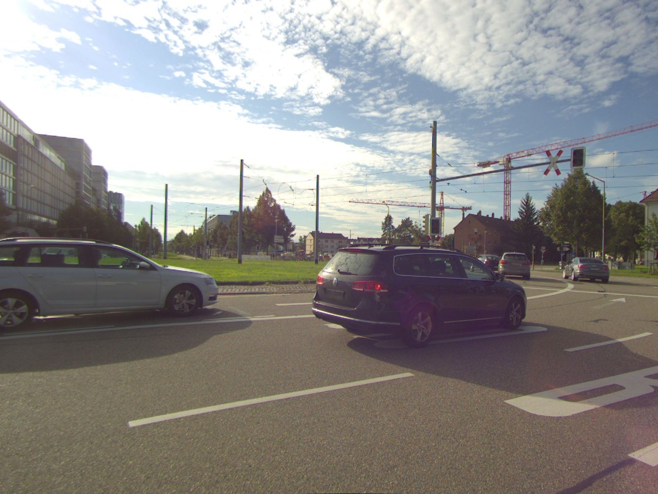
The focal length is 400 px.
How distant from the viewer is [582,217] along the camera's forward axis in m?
43.7

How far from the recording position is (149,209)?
66.6 meters

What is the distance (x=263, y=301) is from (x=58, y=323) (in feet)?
14.3

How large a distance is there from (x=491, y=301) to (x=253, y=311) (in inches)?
190

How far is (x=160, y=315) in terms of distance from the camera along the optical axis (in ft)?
26.4

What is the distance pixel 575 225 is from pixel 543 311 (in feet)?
135

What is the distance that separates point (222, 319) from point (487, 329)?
4.96 meters

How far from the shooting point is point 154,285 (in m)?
8.06

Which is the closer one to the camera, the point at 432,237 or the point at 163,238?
the point at 432,237

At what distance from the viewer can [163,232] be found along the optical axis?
48.4m

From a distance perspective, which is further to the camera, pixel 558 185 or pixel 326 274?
pixel 558 185

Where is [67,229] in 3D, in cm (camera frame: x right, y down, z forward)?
(-5033, -323, 8122)

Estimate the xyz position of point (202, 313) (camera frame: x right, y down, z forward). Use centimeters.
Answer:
(-258, 132, 847)

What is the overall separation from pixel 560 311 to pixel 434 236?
13.7 metres

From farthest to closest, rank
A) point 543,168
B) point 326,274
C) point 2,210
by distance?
point 2,210 > point 543,168 > point 326,274

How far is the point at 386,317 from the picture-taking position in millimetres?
5542

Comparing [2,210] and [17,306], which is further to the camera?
[2,210]

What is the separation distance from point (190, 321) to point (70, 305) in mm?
1963

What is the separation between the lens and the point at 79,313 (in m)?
8.03

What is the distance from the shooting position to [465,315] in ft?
22.0

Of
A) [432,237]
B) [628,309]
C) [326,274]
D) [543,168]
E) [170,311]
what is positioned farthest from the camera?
[432,237]

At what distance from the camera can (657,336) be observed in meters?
6.97

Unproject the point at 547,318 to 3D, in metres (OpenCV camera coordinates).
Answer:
(4.70, 1.48, 8.42)
